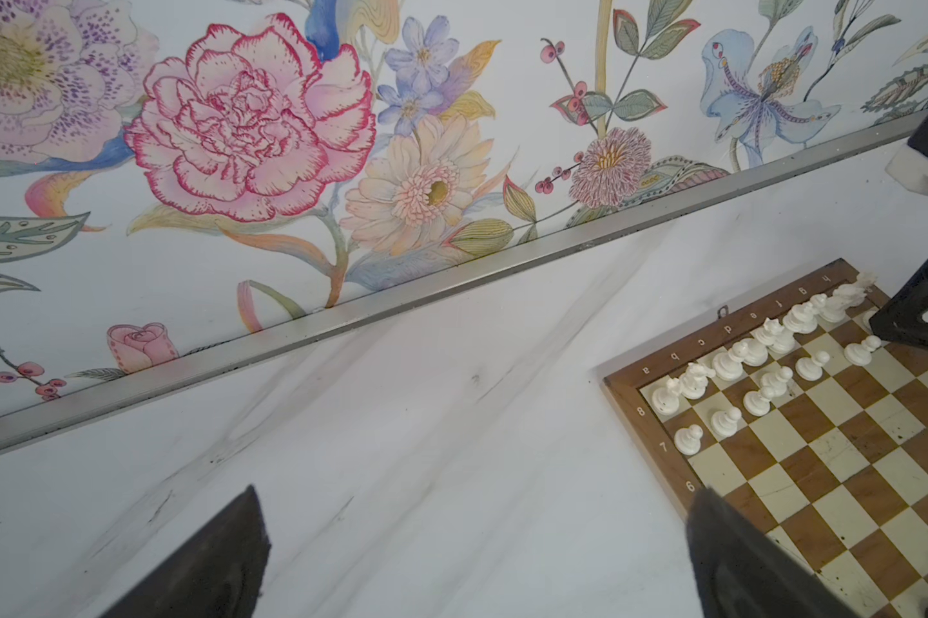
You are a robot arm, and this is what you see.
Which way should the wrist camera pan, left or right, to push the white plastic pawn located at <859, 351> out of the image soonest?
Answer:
left
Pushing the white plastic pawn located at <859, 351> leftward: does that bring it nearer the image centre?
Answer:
yes
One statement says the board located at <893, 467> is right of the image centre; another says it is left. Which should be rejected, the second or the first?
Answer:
the second
